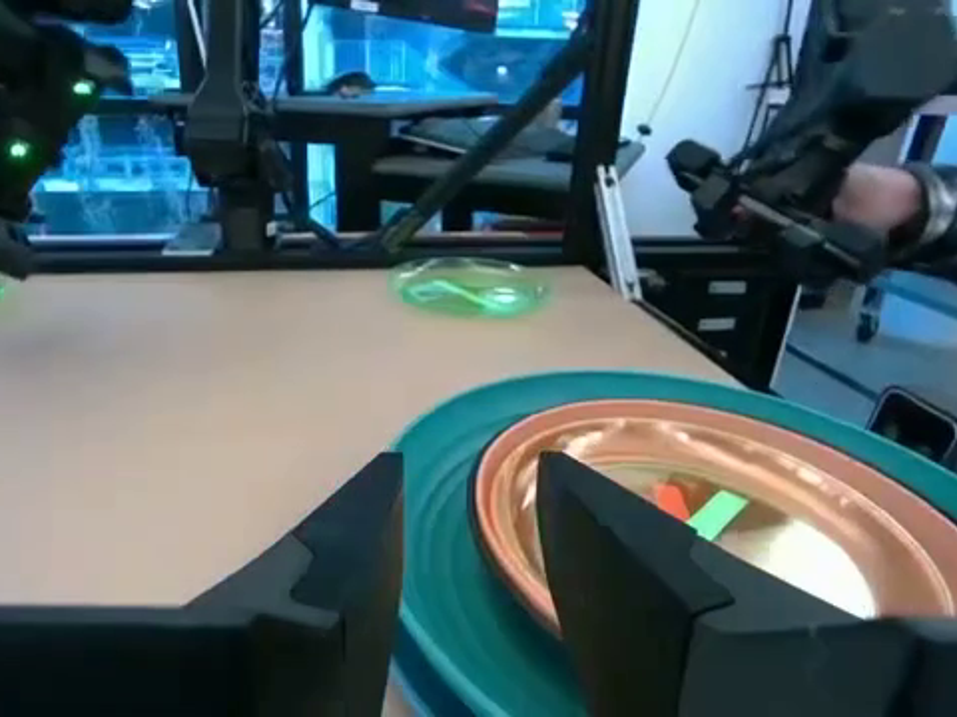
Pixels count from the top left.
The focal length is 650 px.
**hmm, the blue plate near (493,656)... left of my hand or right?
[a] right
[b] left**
[a]

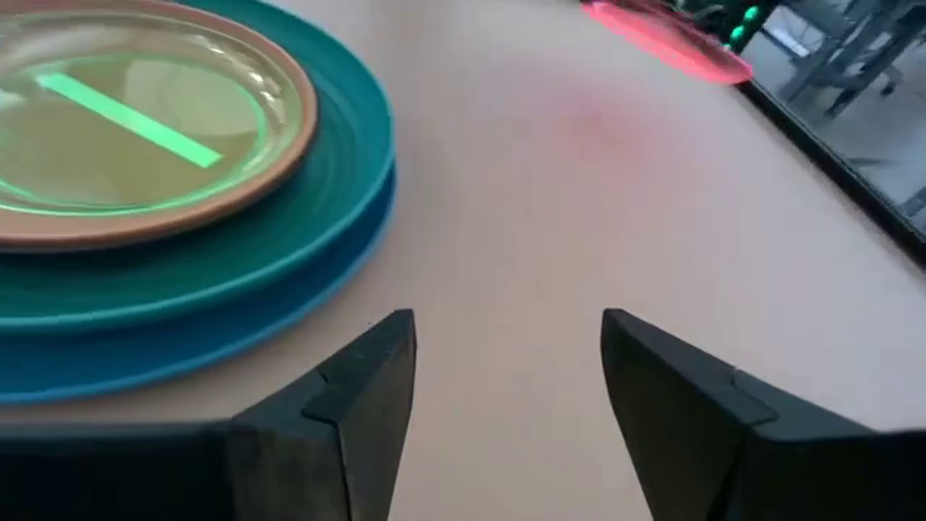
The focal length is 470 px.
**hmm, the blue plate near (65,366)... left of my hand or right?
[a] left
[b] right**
[a]

